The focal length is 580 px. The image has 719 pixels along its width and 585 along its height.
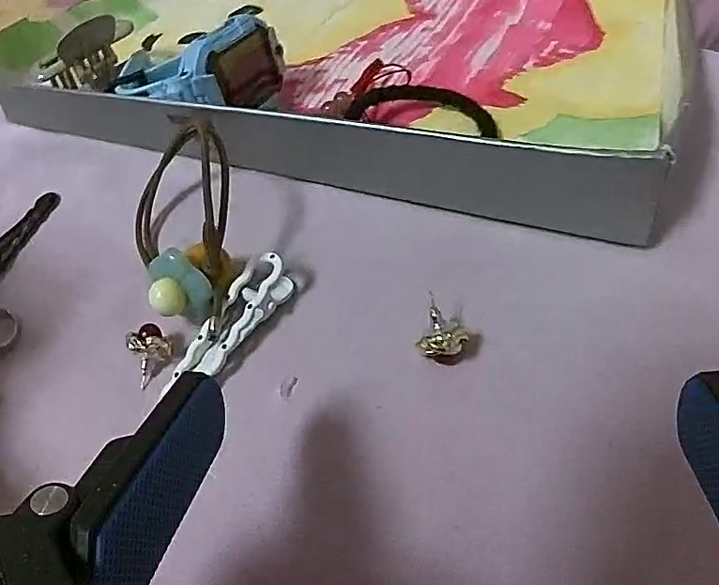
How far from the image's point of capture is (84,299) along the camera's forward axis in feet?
0.617

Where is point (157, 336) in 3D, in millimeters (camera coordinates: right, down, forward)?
(-60, 14, 163)

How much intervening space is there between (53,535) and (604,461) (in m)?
0.117

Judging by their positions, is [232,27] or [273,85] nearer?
[232,27]

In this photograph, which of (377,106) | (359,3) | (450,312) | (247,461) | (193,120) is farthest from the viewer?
(359,3)

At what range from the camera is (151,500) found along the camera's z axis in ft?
0.277

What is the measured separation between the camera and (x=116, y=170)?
0.233m

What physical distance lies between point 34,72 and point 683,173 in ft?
1.000

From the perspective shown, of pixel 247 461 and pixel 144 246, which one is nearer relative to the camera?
pixel 247 461

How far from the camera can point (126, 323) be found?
0.178 m

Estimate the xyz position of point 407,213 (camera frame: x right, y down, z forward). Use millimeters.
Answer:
(16, -26, 190)

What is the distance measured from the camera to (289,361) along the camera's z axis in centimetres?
16.1

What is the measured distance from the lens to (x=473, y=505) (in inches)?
4.99

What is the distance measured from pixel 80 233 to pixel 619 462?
0.667ft

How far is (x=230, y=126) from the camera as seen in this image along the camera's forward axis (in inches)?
7.55

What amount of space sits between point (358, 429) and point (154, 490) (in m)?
0.067

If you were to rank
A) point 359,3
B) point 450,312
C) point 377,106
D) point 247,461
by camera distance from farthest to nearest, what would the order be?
1. point 359,3
2. point 377,106
3. point 450,312
4. point 247,461

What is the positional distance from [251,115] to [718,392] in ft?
0.515

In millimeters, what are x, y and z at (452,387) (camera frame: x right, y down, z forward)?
(24, 25, 148)

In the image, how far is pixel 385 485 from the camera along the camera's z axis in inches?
5.27

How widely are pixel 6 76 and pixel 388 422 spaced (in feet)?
0.885

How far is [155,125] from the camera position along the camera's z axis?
21.5 cm

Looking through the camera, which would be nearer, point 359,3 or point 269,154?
point 269,154
